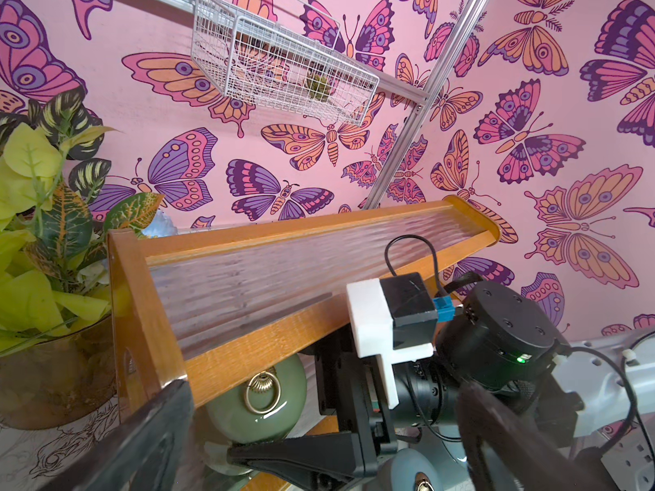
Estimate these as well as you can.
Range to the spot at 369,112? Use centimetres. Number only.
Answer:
74
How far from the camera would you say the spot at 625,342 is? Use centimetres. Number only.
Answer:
25
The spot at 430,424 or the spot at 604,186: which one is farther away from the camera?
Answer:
spot at 604,186
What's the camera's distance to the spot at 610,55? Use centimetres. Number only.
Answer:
52
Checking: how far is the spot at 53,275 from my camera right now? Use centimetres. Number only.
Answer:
21
